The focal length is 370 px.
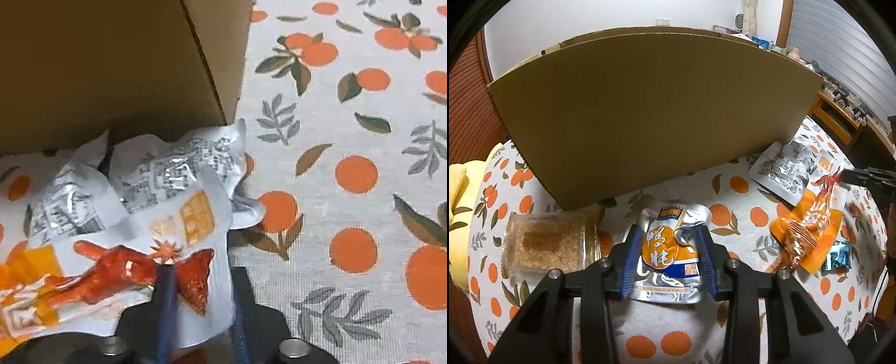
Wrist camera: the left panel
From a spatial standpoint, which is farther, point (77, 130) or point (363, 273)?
point (77, 130)

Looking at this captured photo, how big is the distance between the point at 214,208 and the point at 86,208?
0.064 m

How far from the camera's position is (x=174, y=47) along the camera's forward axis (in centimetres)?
14.9

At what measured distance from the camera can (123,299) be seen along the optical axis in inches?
5.37

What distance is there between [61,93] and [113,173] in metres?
0.053

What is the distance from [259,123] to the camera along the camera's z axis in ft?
0.653

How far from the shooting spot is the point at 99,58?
156 millimetres

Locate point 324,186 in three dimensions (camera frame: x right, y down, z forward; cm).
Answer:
(4.6, 0.2, 16.5)

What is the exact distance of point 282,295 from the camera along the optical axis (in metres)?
0.140

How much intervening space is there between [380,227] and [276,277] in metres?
0.049

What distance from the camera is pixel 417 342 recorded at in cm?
11.4

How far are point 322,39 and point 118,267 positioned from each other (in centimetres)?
19.3

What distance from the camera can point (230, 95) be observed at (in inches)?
7.57

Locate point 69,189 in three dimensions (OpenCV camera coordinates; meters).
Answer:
(-0.077, 0.004, 0.174)

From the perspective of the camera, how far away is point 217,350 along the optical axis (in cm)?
13.2

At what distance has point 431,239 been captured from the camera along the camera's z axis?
0.447 ft

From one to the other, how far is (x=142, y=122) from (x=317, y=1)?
0.178m

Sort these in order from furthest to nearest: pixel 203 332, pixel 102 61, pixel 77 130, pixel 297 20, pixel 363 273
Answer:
pixel 297 20
pixel 77 130
pixel 102 61
pixel 363 273
pixel 203 332

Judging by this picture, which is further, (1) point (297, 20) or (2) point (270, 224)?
(1) point (297, 20)

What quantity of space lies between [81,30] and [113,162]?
0.232 feet

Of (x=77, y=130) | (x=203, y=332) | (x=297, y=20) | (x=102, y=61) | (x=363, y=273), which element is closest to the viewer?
(x=203, y=332)

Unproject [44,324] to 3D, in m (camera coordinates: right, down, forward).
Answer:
(-0.076, 0.062, 0.138)
